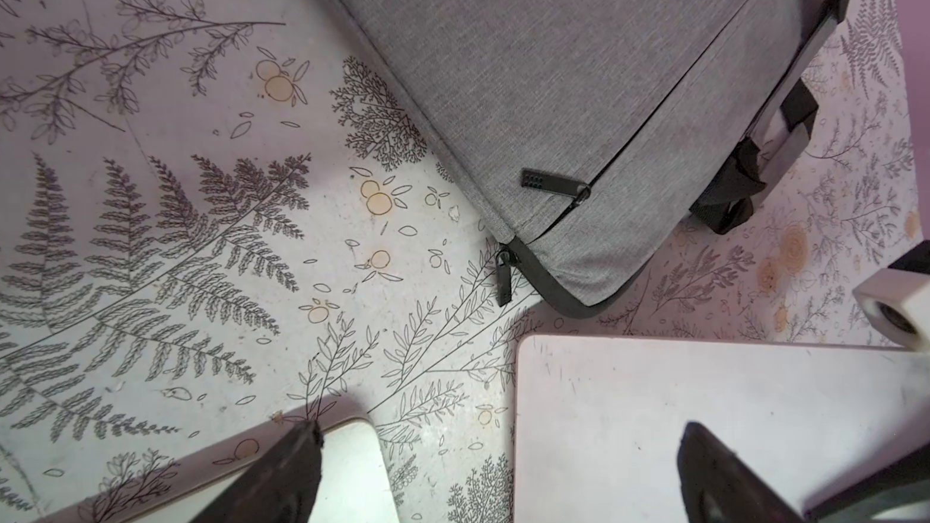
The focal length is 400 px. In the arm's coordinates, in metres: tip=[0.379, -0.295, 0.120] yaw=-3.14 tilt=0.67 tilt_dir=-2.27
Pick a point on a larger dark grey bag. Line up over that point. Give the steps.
Larger dark grey bag: at (595, 1)
Where the gripper would land: (405, 330)
Error right in the image ≈ 0.076 m
Error up in the image ≈ 0.144 m
Image right, in the arm's axes = (cos(yaw), sin(yaw)) = (cos(-3.14), sin(-3.14)) = (-1.000, -0.002)
Image up, in the arm's axes = (-sin(yaw), cos(yaw)) = (0.002, -1.000)
Move = error right × image right + error up × image up = 0.076 × (-1.000, -0.002) + 0.144 × (0.002, -1.000) = (-0.076, -0.144) m
New position = tip + move = (0.379, -0.295) + (-0.076, -0.144) = (0.303, -0.439) m
Distance to move = √((-0.076)² + (-0.144)²) = 0.163 m
Lined up before moving (within 0.02 m)? 0.163 ≥ 0.02, so no
